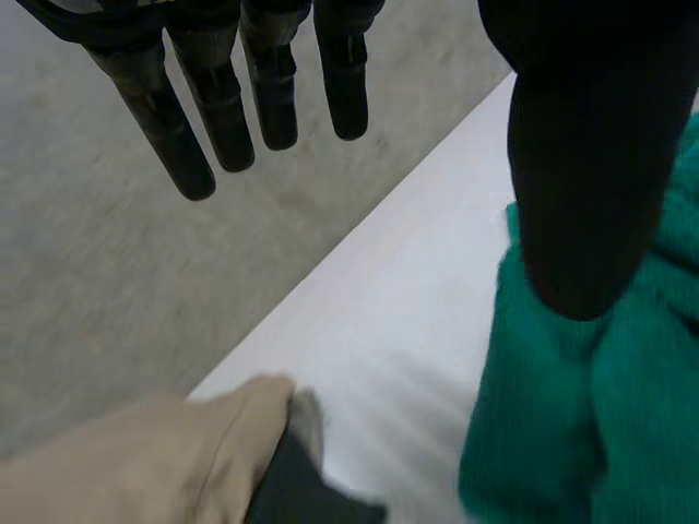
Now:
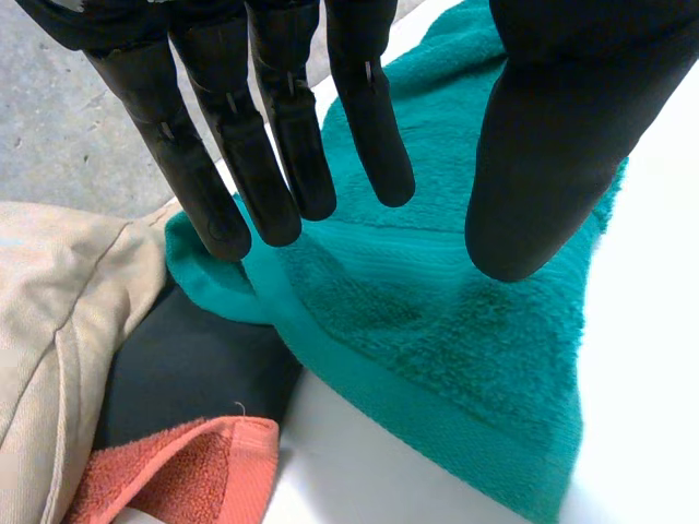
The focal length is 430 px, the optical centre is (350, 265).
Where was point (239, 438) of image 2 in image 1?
out of view
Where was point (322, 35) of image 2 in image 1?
hidden
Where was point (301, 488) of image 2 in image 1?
out of view
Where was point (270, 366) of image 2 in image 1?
out of view
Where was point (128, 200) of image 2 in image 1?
[210, 341]
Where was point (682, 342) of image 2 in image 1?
out of view
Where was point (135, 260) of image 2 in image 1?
[229, 481]
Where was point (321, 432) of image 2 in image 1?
out of view
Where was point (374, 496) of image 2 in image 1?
out of view
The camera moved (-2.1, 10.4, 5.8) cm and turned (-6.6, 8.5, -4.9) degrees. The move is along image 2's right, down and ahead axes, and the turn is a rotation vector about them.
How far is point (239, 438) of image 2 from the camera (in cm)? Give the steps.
Match in image 1: out of view, so can't triangulate
Estimated depth ≈ 15.8 cm
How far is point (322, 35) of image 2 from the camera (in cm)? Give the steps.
Match in image 1: hidden, so can't triangulate
Estimated depth ≈ 63.2 cm
